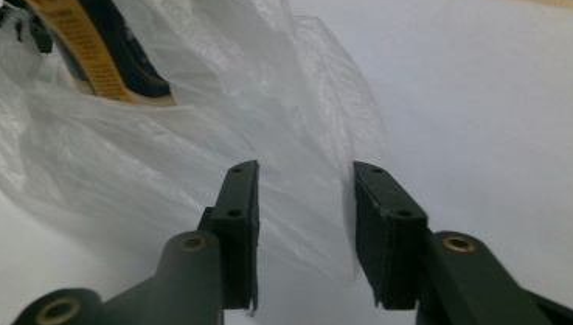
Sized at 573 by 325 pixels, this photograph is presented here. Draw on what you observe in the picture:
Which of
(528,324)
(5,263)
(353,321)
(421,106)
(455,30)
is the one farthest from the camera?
(455,30)

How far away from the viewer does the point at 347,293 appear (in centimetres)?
15.7

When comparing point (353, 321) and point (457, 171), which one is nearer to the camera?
point (353, 321)

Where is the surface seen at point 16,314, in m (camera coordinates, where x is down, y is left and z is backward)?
(0.077, 0.137, -0.164)

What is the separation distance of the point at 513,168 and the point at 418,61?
0.113 m

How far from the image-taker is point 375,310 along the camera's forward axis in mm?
150

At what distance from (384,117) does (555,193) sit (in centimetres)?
10.1

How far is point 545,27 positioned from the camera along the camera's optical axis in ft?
0.909

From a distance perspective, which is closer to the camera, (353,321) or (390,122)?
(353,321)

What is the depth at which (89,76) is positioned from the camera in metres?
0.186

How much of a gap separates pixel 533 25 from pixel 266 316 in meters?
0.304

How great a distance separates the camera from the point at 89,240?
19.0 cm

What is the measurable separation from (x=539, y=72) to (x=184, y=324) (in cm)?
28.7

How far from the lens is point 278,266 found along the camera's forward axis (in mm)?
169

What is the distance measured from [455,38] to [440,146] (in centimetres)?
12.6

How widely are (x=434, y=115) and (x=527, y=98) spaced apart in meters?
0.063

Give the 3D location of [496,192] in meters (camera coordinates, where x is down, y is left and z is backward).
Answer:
(0.016, -0.113, -0.184)

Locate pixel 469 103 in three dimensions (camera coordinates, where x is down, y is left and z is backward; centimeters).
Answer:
(-3.9, -12.3, -23.0)

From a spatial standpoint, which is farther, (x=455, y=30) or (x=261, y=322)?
(x=455, y=30)

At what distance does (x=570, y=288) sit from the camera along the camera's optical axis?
150 millimetres

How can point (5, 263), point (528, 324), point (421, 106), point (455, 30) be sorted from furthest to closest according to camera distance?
1. point (455, 30)
2. point (421, 106)
3. point (5, 263)
4. point (528, 324)

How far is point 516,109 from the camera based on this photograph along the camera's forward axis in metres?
0.222

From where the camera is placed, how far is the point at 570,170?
0.189m
